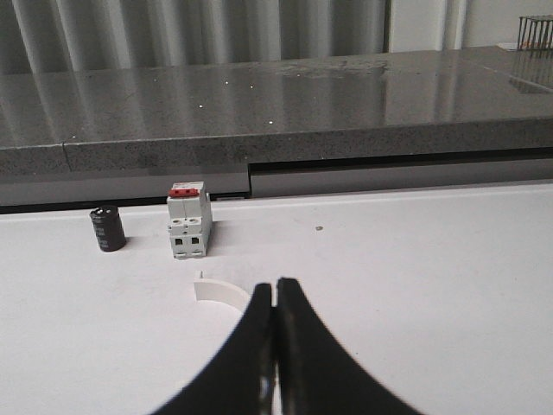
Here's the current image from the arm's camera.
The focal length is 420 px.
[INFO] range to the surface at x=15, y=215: 590 millimeters
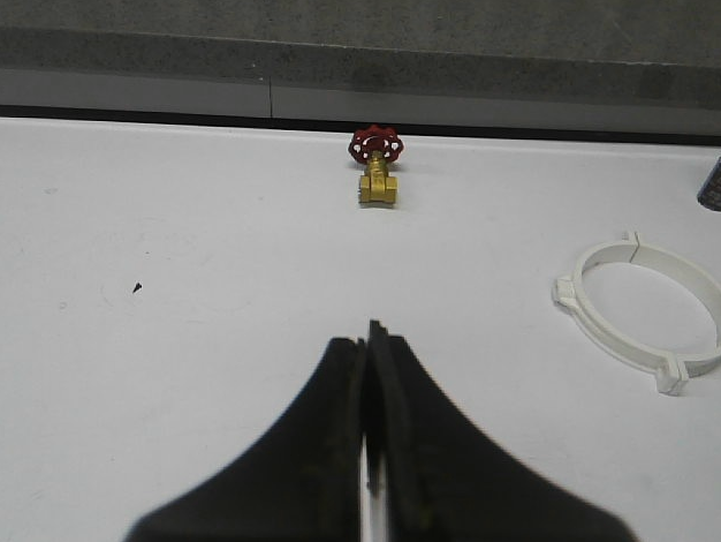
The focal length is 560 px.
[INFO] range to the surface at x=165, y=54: 527 millimeters
